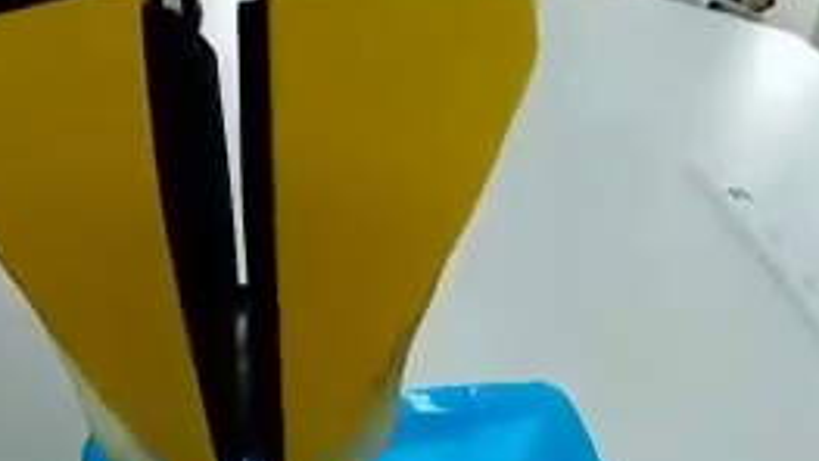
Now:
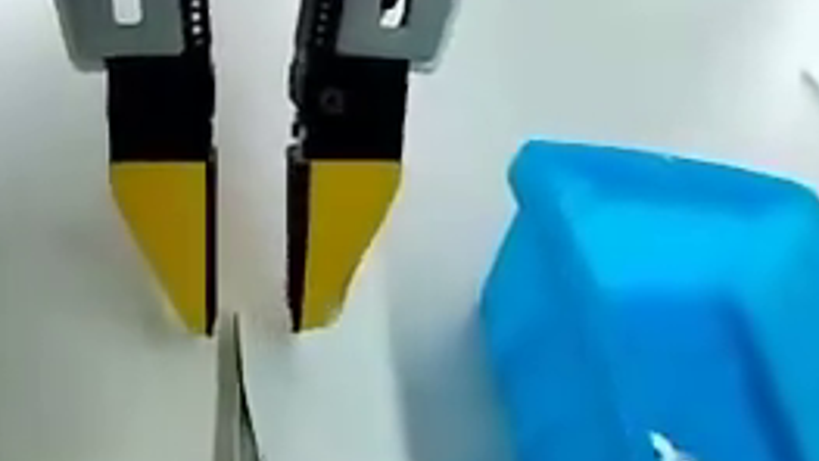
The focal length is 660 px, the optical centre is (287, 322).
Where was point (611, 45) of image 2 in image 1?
hidden
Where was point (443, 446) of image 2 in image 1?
out of view
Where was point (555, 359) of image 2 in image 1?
out of view
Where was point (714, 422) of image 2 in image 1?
out of view
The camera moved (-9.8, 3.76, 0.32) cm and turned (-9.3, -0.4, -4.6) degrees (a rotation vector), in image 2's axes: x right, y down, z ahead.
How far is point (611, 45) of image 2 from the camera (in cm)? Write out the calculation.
Match in image 1: hidden, so can't triangulate
Estimated depth ≈ 30.1 cm
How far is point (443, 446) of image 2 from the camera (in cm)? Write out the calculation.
Match in image 1: out of view, so can't triangulate
Estimated depth ≈ 16.1 cm
